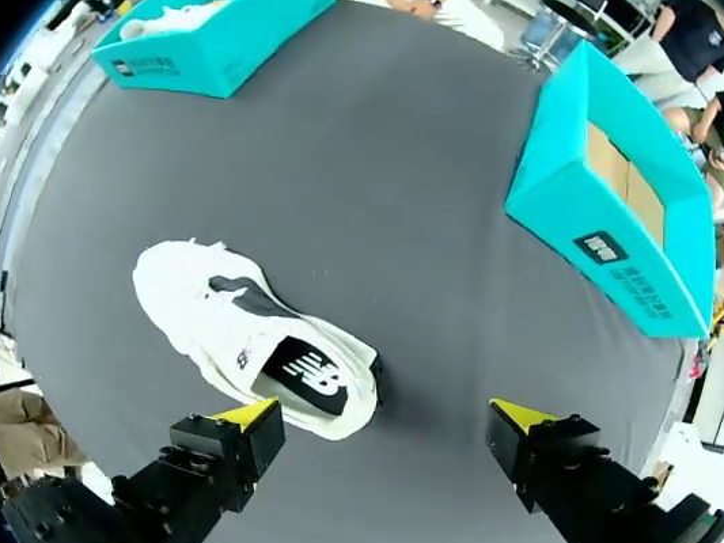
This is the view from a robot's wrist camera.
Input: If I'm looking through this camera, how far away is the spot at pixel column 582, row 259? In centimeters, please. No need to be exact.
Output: Roughly 28 cm.
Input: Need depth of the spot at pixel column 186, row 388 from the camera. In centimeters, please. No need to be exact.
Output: Roughly 27 cm.
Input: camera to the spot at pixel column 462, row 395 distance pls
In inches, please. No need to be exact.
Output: Roughly 11 in.
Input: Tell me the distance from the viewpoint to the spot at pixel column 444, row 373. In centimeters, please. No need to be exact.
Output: Roughly 28 cm.
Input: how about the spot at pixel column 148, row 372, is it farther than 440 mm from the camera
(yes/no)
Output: No.
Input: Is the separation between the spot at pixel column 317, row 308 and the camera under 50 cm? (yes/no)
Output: Yes.
